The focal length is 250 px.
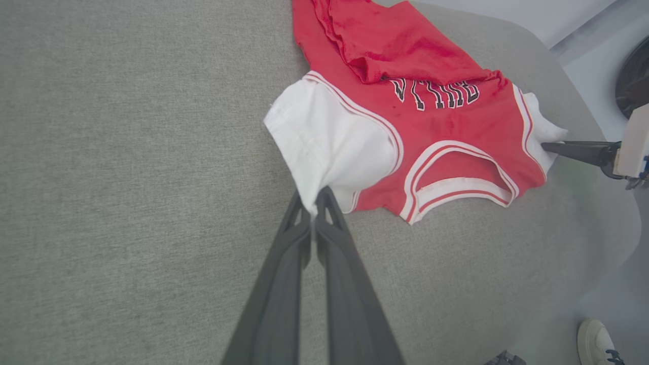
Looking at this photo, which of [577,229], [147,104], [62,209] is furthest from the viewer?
[577,229]

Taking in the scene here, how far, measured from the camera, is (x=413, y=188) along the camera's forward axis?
244 millimetres

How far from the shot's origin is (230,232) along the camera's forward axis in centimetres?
18.8

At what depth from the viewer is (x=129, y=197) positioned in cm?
17.6

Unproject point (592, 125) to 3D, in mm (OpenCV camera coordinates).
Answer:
(510, -92, 440)

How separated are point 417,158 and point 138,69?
0.892 feet

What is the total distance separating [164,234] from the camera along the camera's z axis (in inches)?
6.90

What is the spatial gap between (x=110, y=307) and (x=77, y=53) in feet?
0.691

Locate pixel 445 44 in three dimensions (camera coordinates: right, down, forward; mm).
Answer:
(164, -174, 325)

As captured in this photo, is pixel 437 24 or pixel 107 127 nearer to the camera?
pixel 107 127

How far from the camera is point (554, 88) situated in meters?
0.433

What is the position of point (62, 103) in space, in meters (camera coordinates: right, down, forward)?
(-0.205, -0.056, 0.184)

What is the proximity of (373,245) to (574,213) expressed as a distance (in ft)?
1.077

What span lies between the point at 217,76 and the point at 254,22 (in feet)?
0.297

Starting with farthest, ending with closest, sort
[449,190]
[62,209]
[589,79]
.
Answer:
[589,79], [449,190], [62,209]

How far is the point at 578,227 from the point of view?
327 mm

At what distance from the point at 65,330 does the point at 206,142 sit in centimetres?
15.4

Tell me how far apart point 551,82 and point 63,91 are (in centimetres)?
68.5

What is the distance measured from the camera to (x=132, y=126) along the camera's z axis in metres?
0.192

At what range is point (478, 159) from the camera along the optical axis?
28.4cm

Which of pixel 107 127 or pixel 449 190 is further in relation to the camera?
pixel 449 190

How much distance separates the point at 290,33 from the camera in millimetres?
278

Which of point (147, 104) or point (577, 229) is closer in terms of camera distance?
point (147, 104)
